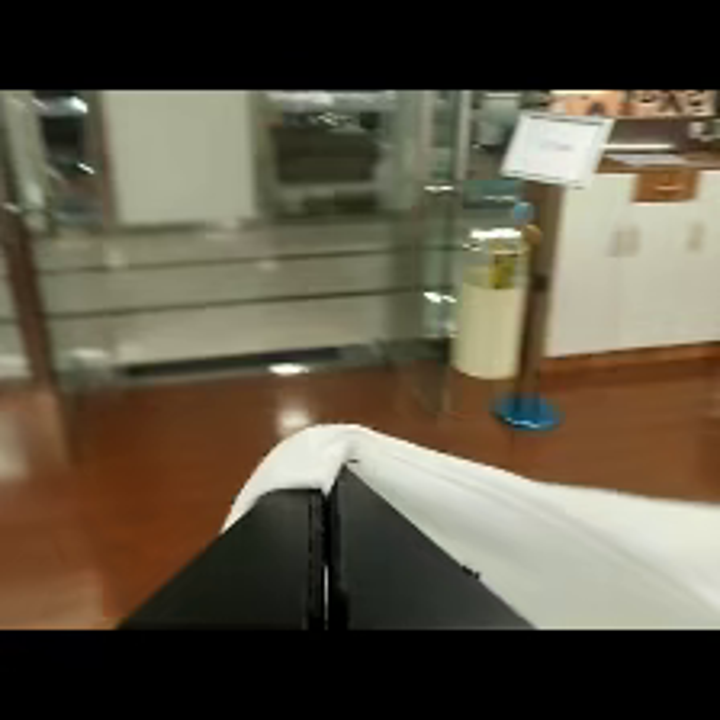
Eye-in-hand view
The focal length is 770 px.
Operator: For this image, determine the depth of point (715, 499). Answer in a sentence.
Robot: The range from the camera to point (715, 499) is 4.1 feet.
